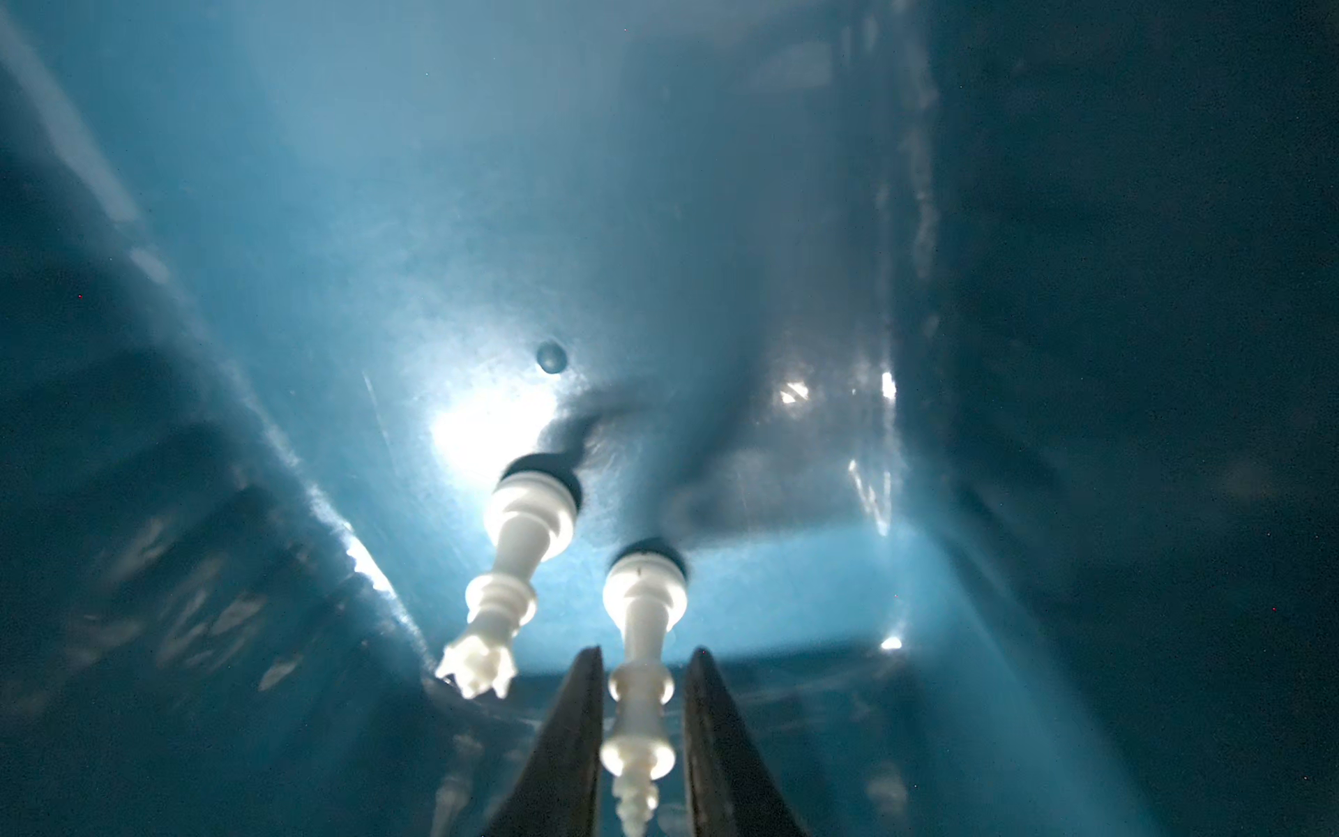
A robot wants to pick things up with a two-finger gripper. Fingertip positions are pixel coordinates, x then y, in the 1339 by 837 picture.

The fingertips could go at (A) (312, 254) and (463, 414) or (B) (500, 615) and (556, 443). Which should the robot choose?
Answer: B

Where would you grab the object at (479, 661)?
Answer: [[430, 565], [629, 500]]

